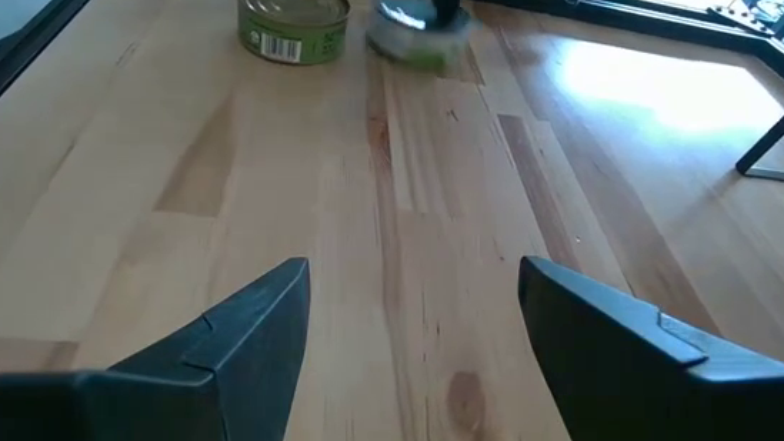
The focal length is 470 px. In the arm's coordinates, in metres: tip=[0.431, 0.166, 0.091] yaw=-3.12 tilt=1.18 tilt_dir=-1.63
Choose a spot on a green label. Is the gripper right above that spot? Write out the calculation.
Green label: at (293, 20)
Going straight down, the gripper lands at: (359, 430)
Error right in the picture ~ -0.061 m
Error up in the picture ~ 0.258 m
Picture right, in the arm's axes = (cos(yaw), sin(yaw)) = (cos(-3.12), sin(-3.12)) = (-1.000, -0.022)
Picture up, in the arm's axes = (-sin(yaw), cos(yaw)) = (0.022, -1.000)
Move = error right * picture right + error up * picture up = -0.061 * (-1.000, -0.022) + 0.258 * (0.022, -1.000) = (0.067, -0.257) m
Goal = tip + move = (0.431, 0.166) + (0.067, -0.257) = (0.498, -0.091) m
Distance to move = sqrt(0.067**2 + (-0.257)**2) = 0.266 m
Lined up (within 0.02 m)? 0.266 >= 0.02, so no
